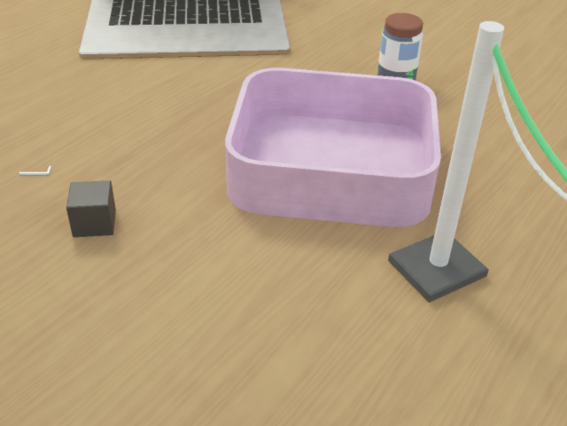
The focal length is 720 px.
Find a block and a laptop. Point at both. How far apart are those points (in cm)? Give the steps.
Block: at (91, 209), depth ≈ 82.2 cm
Laptop: at (183, 28), depth ≈ 123.5 cm
Offset across the image ≈ 31.2 cm
Depth offset = 123.5 - 82.2 = 41.3 cm
Straight-line distance = sqrt(offset across the image^2 + depth offset^2) = sqrt(31.2^2 + 41.3^2) = 51.8 cm
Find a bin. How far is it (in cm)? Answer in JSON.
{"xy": [333, 138], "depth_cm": 101.2}
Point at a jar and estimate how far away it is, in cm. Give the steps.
Position in the image: (400, 46)
Opposite edges: (381, 42), (420, 48)
Apparent size = sqrt((420 - 381)^2 + (48 - 42)^2) = 39 px
Real size ≈ 5.8 cm
Distance = focal length * real size / apparent size = 720 * 5.8 / 39 = 107.1 cm
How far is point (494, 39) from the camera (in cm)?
62.7
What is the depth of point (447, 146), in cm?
100.8
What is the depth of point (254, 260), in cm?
82.6
